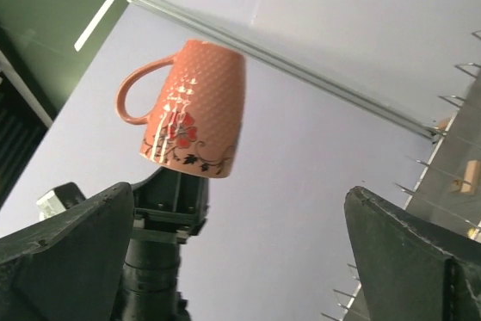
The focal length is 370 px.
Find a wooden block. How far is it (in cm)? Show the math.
Position in the image: (474, 172)
Endpoints: (467, 193), (475, 160)
Span in the image = √((475 − 467)² + (193 − 160)²) = 34 px
Physical span ≈ 7.7 cm
Depth = focal length × physical span / span in the image = 370 × 7.7 / 34 = 83.8 cm
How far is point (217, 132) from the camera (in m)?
0.295
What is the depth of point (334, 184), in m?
0.994
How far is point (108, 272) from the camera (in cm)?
12.3
